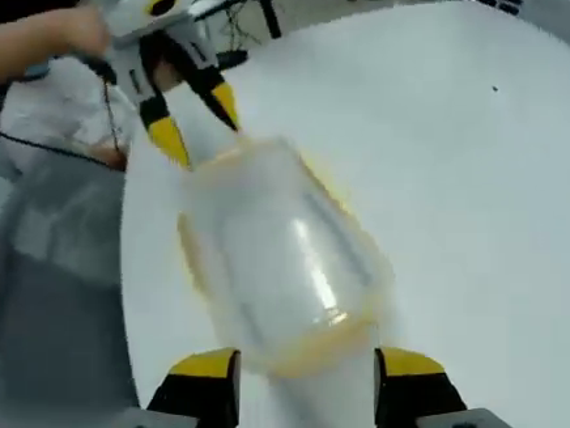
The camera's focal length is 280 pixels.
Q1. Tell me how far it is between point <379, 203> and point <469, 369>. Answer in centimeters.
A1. 17 centimeters.

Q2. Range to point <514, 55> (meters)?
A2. 0.35 meters.

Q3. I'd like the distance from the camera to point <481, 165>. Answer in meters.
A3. 0.24 meters.

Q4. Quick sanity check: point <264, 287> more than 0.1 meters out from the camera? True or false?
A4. True.

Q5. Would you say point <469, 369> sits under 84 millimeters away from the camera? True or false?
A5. False.

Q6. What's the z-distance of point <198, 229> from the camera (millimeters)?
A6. 306 millimeters.

